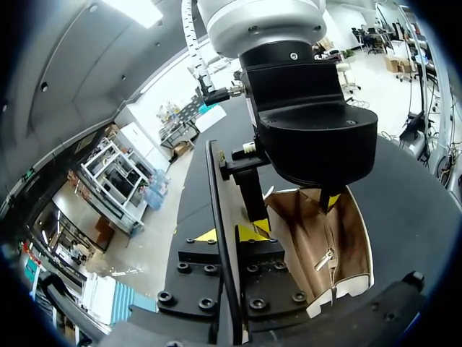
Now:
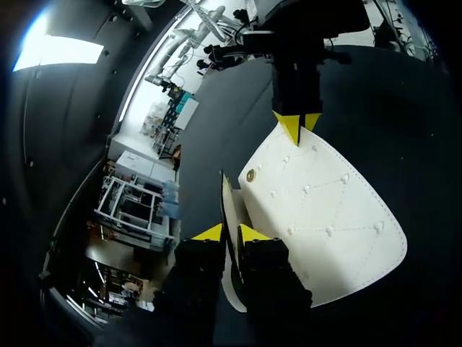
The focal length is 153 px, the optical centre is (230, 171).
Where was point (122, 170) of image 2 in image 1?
[122, 140]
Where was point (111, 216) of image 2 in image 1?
[94, 177]
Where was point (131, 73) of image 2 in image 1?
[171, 54]
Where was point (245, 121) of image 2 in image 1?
hidden
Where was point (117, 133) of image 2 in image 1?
[133, 102]
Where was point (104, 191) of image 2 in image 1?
[97, 151]
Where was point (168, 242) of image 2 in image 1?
[136, 226]
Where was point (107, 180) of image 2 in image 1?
[105, 142]
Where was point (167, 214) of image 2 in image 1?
[147, 200]
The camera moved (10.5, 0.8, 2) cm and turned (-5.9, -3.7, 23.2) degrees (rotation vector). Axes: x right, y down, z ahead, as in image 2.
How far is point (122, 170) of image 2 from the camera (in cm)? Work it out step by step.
In image 1: (122, 140)
Lens distortion: too large to triangulate
Depth ~ 395.3 cm
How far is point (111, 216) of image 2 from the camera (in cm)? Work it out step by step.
In image 1: (94, 177)
Lens distortion: too large to triangulate
Depth ~ 244.3 cm
